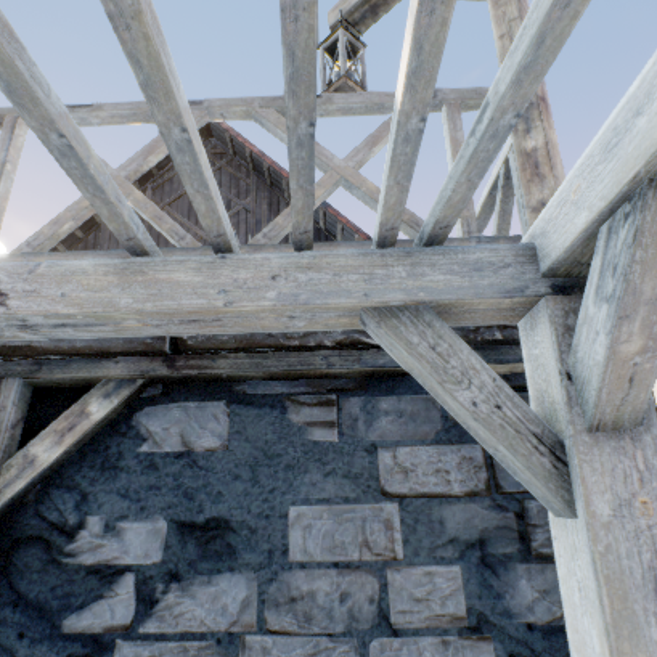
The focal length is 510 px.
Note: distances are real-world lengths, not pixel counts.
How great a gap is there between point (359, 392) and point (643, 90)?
1.66 metres

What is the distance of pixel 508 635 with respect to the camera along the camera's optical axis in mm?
1988

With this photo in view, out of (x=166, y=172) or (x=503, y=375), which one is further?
(x=166, y=172)

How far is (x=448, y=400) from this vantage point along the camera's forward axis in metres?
1.65

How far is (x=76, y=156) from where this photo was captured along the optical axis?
1228 millimetres

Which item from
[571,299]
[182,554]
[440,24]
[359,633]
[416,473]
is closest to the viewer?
[440,24]

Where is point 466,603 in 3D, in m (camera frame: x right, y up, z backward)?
(0.54, -1.09, -2.04)

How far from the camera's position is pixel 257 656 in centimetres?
195

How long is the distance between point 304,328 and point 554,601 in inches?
57.8

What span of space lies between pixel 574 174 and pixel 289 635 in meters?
1.90

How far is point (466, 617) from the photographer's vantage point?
2.02m

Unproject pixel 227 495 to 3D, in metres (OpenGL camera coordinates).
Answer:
(-0.45, -0.74, -2.25)

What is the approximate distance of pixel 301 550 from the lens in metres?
2.14

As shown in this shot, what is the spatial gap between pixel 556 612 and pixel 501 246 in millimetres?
1449

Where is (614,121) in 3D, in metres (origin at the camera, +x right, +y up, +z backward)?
(0.68, 0.49, -1.26)

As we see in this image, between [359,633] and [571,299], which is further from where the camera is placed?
[359,633]

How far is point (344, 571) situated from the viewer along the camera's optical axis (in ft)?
6.88

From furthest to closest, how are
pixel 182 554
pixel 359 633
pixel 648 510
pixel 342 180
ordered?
pixel 342 180, pixel 182 554, pixel 359 633, pixel 648 510

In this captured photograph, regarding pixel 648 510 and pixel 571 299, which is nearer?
pixel 648 510

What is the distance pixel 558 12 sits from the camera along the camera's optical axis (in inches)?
36.7

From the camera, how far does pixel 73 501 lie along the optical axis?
7.33 feet

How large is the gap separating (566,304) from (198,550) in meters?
1.72

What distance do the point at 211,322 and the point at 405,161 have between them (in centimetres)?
86
